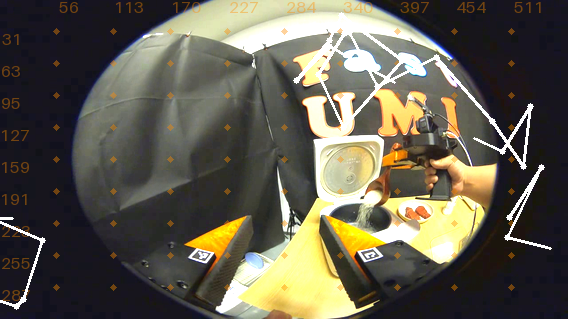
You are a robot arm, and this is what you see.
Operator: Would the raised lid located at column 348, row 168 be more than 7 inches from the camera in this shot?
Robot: yes
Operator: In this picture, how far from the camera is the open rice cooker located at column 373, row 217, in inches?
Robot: 15.5
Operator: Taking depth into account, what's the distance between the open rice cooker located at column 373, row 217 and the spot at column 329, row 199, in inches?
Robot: 7.5
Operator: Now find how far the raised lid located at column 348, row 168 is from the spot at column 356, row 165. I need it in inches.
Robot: 1.2
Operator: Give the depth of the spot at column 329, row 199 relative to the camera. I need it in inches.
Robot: 18.7
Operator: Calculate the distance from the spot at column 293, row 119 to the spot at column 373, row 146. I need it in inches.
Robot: 25.7
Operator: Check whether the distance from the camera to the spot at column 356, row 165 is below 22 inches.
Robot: yes
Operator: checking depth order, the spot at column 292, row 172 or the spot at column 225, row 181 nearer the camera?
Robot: spot at column 225, row 181
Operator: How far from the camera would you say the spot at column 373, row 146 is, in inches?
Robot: 15.0
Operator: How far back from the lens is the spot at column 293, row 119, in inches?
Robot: 36.8
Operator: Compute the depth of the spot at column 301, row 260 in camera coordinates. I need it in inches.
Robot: 15.0
